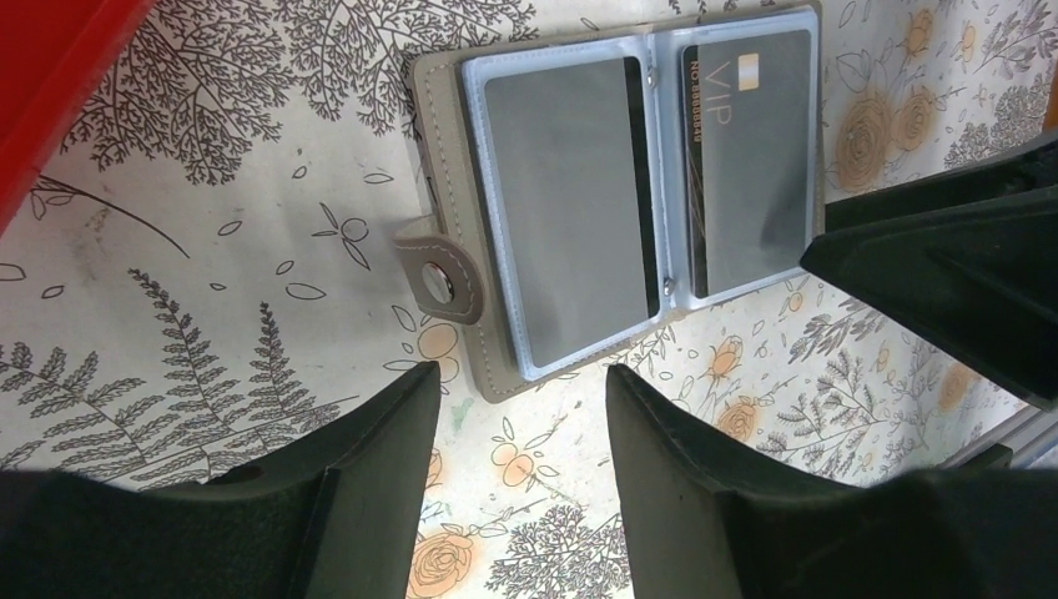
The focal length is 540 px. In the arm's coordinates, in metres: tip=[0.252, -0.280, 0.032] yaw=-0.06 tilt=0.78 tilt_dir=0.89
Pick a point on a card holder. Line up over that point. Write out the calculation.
Card holder: at (626, 211)
Where the gripper would land: (488, 348)
Error right in the picture ≈ 0.046 m
Error up in the picture ≈ 0.041 m
Picture right, in the arm's axes = (cos(yaw), sin(yaw)) = (cos(-0.06), sin(-0.06)) = (0.998, -0.060)
Picture up, in the arm's axes = (-sin(yaw), cos(yaw)) = (0.060, 0.998)
Move = error right × picture right + error up × picture up = 0.046 × (0.998, -0.060) + 0.041 × (0.060, 0.998) = (0.048, 0.038) m
Goal = tip + move = (0.252, -0.280) + (0.048, 0.038) = (0.300, -0.242) m
Distance to move = √(0.048² + 0.038²) = 0.061 m
Lined up to begin with (within 0.02 m)? 0.061 ≥ 0.02, so no
